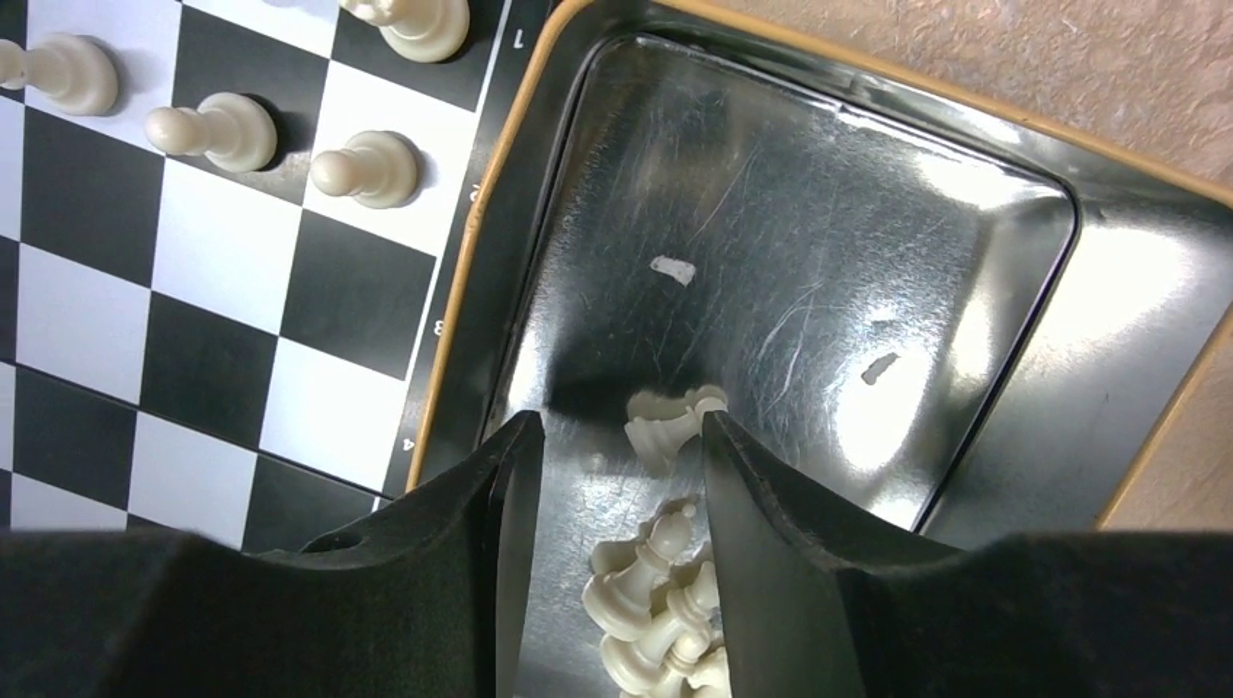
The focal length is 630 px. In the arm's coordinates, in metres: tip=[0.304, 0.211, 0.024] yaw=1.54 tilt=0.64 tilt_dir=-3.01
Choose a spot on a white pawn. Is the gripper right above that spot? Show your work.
White pawn: at (224, 130)
Spot straight below the gripper: (627, 408)
Error right in the picture: about -0.077 m
Error up in the picture: about 0.066 m
Picture right, in the arm's axes = (cos(yaw), sin(yaw)) = (cos(1.54), sin(1.54)) = (0.031, 1.000)
Picture up, in the arm's axes = (-sin(yaw), cos(yaw)) = (-1.000, 0.031)
Move = error right * picture right + error up * picture up = -0.077 * (0.031, 1.000) + 0.066 * (-1.000, 0.031) = (-0.068, -0.075) m
Goal = tip + move = (0.304, 0.211) + (-0.068, -0.075) = (0.236, 0.136) m
Length of the move = sqrt((-0.068)^2 + (-0.075)^2) = 0.101 m
Lined up (within 0.02 m)? 0.101 >= 0.02, so no
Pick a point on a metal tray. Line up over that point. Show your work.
Metal tray: at (948, 306)
Spot straight below the gripper: (627, 408)
Error right in the picture: about 0.075 m
Error up in the picture: about 0.027 m
Picture right, in the arm's axes = (cos(yaw), sin(yaw)) = (cos(1.54), sin(1.54)) = (0.031, 1.000)
Picture up, in the arm's axes = (-sin(yaw), cos(yaw)) = (-1.000, 0.031)
Move = error right * picture right + error up * picture up = 0.075 * (0.031, 1.000) + 0.027 * (-1.000, 0.031) = (-0.025, 0.076) m
Goal = tip + move = (0.304, 0.211) + (-0.025, 0.076) = (0.279, 0.287) m
Length of the move = sqrt((-0.025)^2 + 0.076^2) = 0.080 m
Lined up to begin with (within 0.02 m)? 0.080 >= 0.02, so no
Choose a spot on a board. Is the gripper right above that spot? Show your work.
Board: at (224, 298)
Spot straight below the gripper: (627, 408)
Error right in the picture: about -0.092 m
Error up in the picture: about 0.030 m
Picture right, in the arm's axes = (cos(yaw), sin(yaw)) = (cos(1.54), sin(1.54)) = (0.031, 1.000)
Picture up, in the arm's axes = (-sin(yaw), cos(yaw)) = (-1.000, 0.031)
Move = error right * picture right + error up * picture up = -0.092 * (0.031, 1.000) + 0.030 * (-1.000, 0.031) = (-0.033, -0.091) m
Goal = tip + move = (0.304, 0.211) + (-0.033, -0.091) = (0.271, 0.120) m
Length of the move = sqrt((-0.033)^2 + (-0.091)^2) = 0.097 m
Lined up (within 0.02 m)? 0.097 >= 0.02, so no
